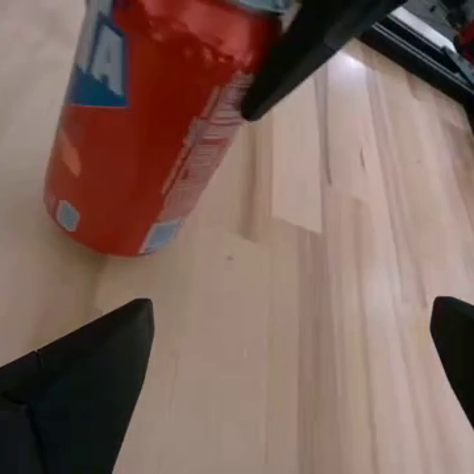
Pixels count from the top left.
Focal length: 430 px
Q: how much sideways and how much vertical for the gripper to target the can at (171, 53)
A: 1.4 in to the left, 2.5 in up
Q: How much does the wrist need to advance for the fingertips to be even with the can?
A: 1.6 in
